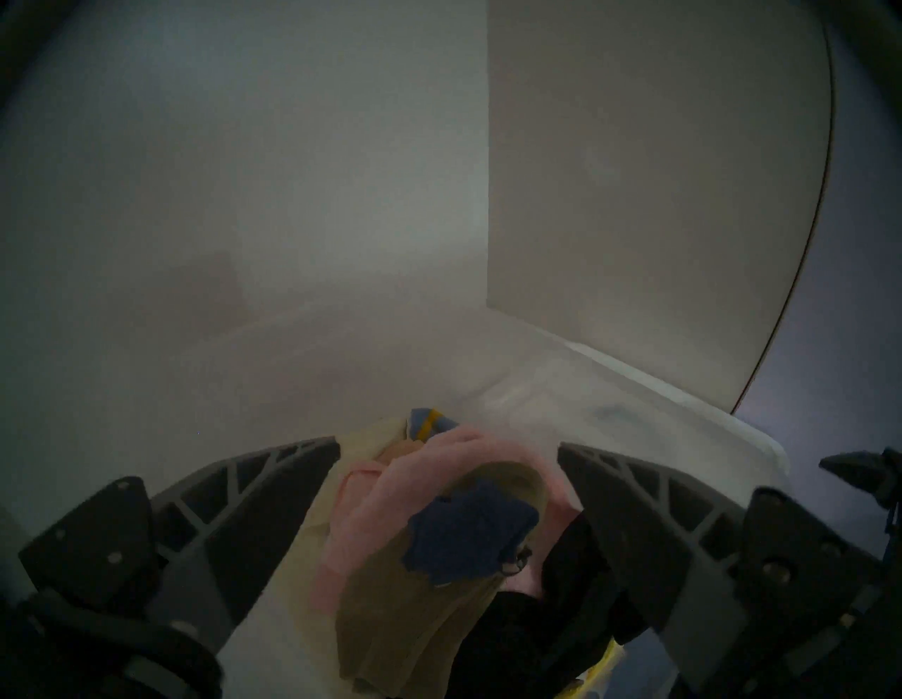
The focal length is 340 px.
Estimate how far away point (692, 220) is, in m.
0.418
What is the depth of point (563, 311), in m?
0.651
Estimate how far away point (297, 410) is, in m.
0.555
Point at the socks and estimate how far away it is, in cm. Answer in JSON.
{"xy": [470, 542], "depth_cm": 21.5}
